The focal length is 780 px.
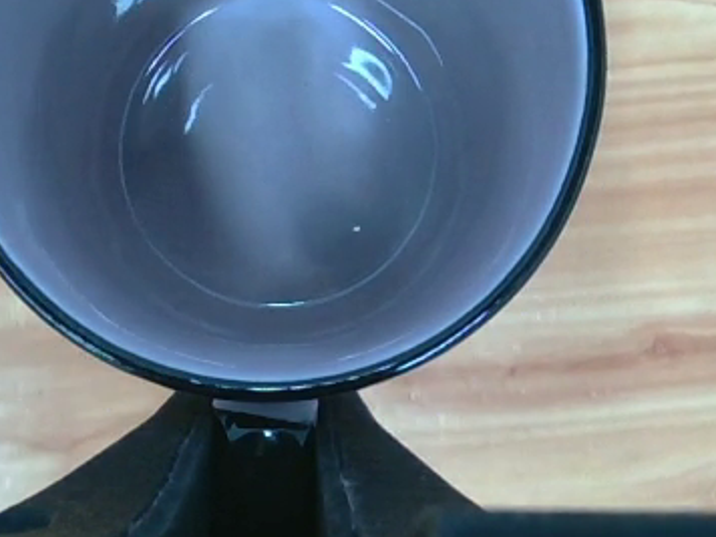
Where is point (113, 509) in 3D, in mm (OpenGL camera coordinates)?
(-24, -24, -76)

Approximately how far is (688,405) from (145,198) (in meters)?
0.21

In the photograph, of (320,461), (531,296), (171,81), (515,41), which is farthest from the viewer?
(531,296)

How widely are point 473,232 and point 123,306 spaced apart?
0.178ft

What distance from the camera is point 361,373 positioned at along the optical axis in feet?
0.33

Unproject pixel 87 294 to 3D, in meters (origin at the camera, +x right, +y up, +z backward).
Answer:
(-0.038, -0.004, -0.108)

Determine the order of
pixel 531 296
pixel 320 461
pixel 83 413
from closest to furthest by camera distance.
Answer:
pixel 320 461 → pixel 83 413 → pixel 531 296

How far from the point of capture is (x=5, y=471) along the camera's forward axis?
230mm

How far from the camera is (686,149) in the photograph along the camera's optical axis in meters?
0.28

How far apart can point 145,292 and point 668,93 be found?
8.58 inches

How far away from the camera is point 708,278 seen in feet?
0.92

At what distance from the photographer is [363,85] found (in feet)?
0.47

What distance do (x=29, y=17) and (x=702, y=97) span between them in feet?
0.79

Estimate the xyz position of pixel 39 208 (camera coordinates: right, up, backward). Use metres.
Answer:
(-0.047, 0.009, -0.112)

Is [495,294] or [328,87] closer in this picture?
[495,294]

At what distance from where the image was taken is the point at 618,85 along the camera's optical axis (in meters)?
0.28

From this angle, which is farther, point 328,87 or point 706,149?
point 706,149

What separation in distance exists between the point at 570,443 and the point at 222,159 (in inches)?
6.91

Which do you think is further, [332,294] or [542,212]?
[332,294]

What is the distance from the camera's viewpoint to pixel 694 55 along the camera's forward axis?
0.922 ft

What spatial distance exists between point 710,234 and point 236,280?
0.652 feet

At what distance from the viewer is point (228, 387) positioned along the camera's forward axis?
0.326ft

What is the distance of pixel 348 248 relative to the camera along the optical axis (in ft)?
0.48
